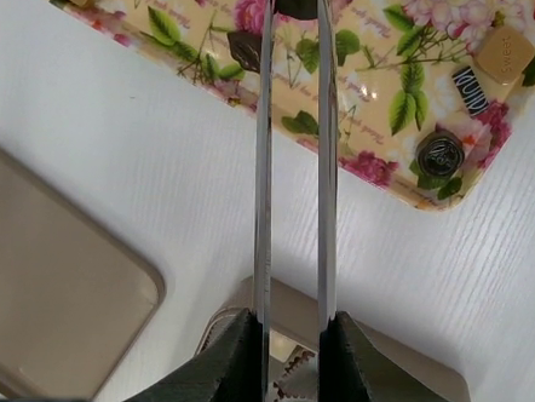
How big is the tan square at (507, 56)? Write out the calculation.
Actual span ≈ 2.5 cm
Endpoints: (486, 40), (523, 69)
Span in the image = √((523 - 486)² + (69 - 40)²) = 47 px
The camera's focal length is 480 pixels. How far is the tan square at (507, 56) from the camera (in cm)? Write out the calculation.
Depth = focal length · actual span / span in the image = 480 · 2.5 / 47 = 25.5 cm
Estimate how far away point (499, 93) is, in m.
0.27
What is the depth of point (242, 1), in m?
0.27
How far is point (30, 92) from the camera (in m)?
0.32
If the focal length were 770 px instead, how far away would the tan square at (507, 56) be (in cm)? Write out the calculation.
Depth = focal length · actual span / span in the image = 770 · 2.5 / 47 = 41.0 cm
